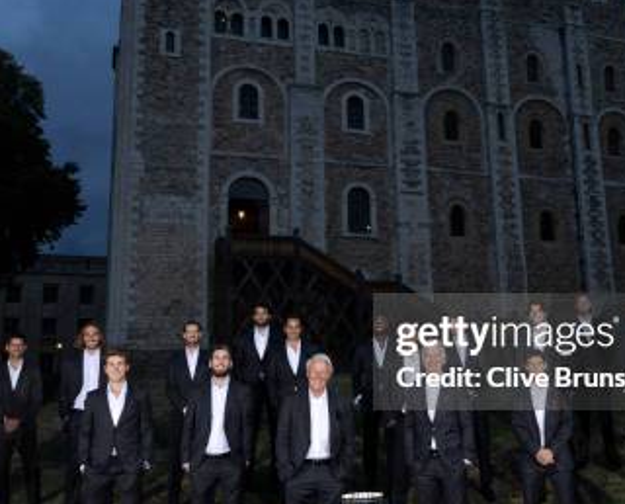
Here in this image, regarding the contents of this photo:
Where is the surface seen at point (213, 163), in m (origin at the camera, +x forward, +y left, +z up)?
(24.92, 3.18, 2.87)

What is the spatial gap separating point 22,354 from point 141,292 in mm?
14138

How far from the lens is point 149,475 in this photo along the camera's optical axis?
1082cm

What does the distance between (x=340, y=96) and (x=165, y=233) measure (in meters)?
8.07

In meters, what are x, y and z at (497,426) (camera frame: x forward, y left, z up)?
(13.22, -2.98, -2.82)

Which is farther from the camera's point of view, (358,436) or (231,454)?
(358,436)

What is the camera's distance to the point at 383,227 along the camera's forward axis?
2680 cm

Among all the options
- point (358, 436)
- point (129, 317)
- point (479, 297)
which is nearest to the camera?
point (358, 436)

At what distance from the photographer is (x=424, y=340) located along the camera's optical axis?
7.73 metres

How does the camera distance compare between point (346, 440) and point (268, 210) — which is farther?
point (268, 210)

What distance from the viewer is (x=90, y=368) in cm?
873

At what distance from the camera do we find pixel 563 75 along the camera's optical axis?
30.6 m

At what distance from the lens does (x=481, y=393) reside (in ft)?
31.4

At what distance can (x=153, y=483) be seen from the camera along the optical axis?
34.3ft

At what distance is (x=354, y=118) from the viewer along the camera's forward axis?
89.1ft

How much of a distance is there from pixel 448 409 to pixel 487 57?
24.4 m

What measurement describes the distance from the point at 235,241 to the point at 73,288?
113ft

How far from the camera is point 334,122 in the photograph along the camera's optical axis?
2683cm

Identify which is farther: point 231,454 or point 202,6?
point 202,6

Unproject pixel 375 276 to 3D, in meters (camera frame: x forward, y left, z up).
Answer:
(26.20, -2.07, -0.77)

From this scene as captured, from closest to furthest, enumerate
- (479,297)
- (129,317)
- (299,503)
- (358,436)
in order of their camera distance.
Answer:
1. (299,503)
2. (358,436)
3. (129,317)
4. (479,297)

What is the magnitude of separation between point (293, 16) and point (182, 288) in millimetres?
10321

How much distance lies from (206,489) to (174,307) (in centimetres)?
1668
